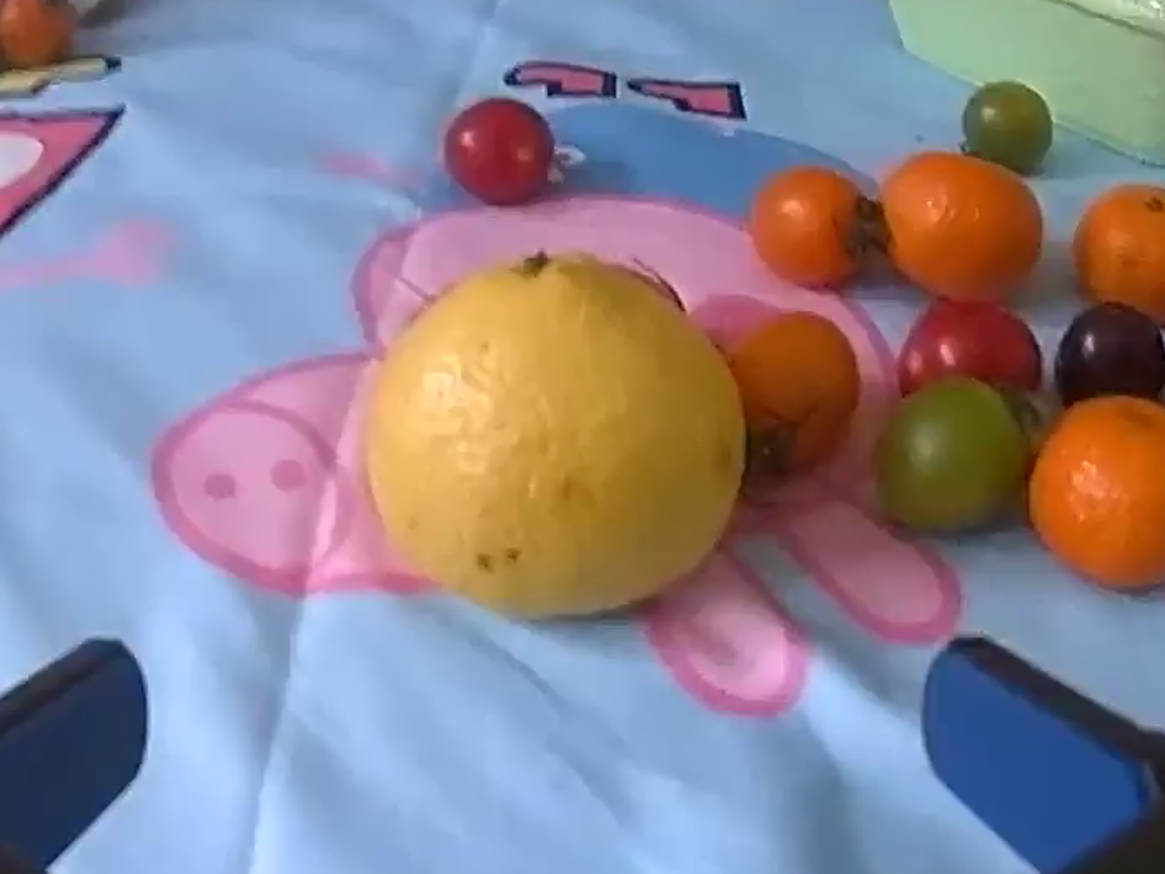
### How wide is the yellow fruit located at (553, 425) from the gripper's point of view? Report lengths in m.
0.063 metres

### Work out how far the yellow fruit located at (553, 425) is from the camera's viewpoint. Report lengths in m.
0.192 metres

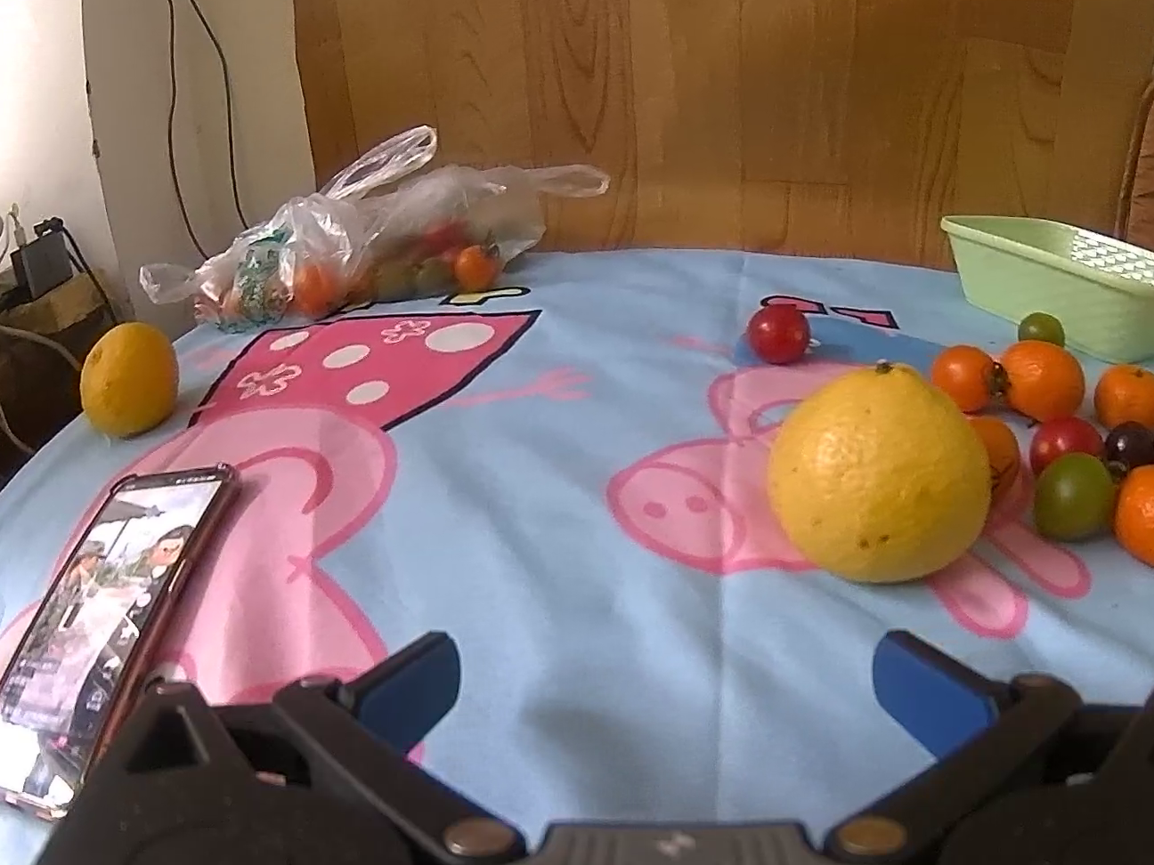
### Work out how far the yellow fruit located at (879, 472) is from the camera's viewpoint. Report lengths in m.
0.164 metres

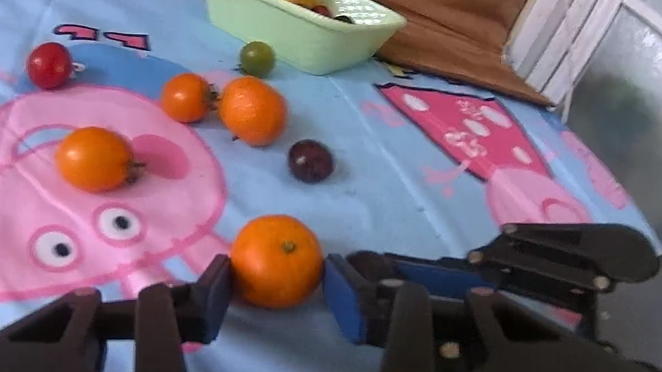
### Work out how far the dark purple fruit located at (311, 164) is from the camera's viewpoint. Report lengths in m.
0.222 metres

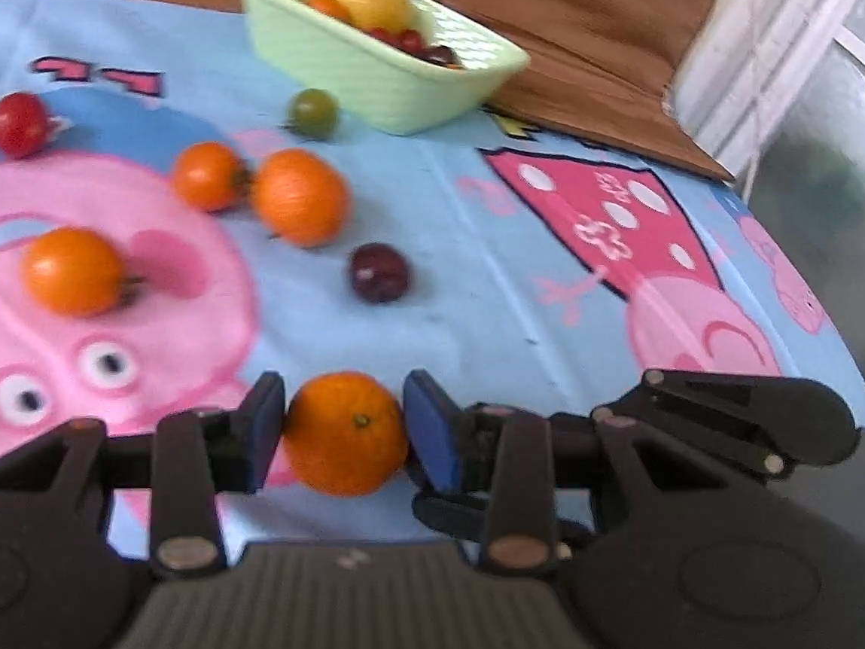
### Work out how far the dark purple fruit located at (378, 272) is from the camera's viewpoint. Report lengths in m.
0.215 metres

